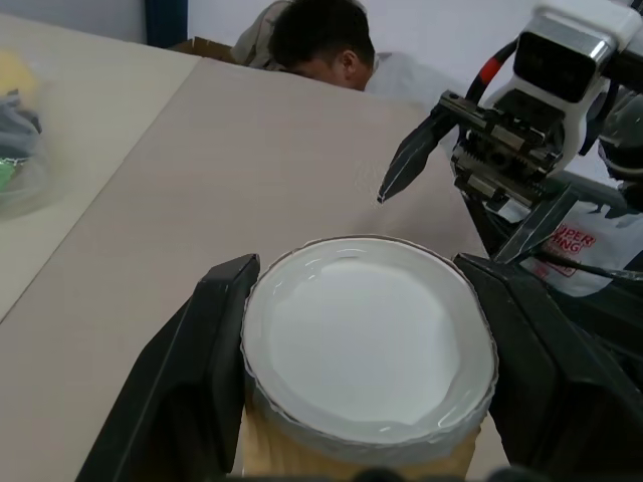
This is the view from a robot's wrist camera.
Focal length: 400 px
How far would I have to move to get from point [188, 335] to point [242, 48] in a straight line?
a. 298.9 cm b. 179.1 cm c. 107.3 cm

c. 107.3 cm

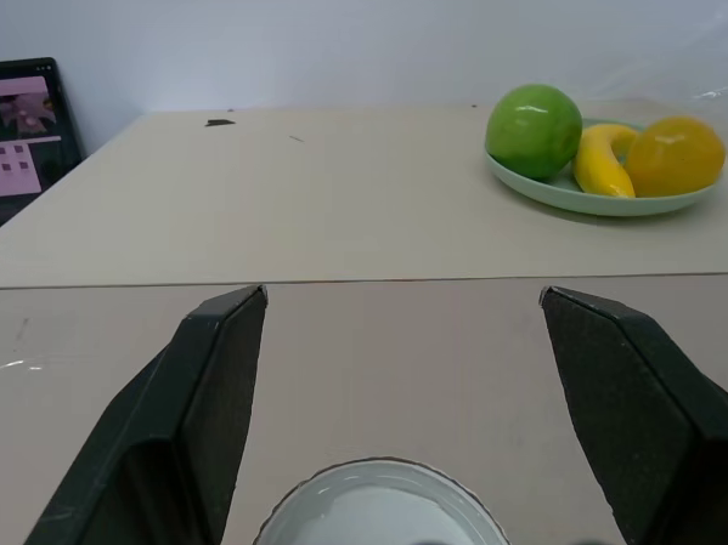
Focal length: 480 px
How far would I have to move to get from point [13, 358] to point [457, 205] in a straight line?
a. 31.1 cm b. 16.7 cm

a. 31.1 cm

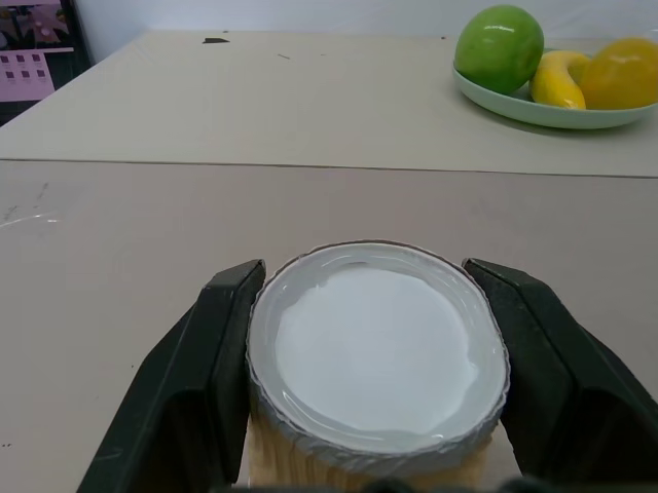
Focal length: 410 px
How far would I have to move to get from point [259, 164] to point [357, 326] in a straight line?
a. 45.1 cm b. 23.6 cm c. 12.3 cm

b. 23.6 cm

